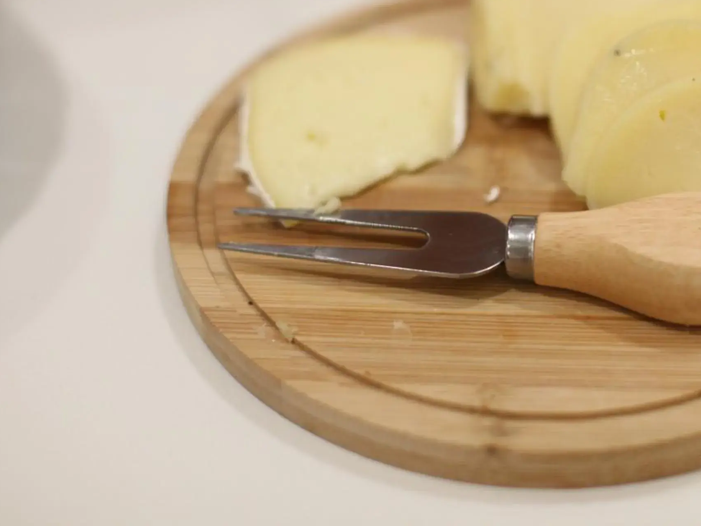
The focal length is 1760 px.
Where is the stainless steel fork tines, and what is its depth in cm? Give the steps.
Pixel: (430, 257)
Edge pixels: (219, 244), (516, 252)
Size in pixels = √((516 - 219)² + (252 - 244)²) = 297 px
Real size ≈ 7.8 cm
Depth = focal length · real size / size in pixels = 1760 · 7.8 / 297 = 46.2 cm
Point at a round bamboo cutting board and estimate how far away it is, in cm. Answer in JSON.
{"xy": [531, 339], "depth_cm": 44.4}
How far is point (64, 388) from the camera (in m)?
0.453
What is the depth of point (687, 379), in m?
0.431
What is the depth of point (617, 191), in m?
0.464
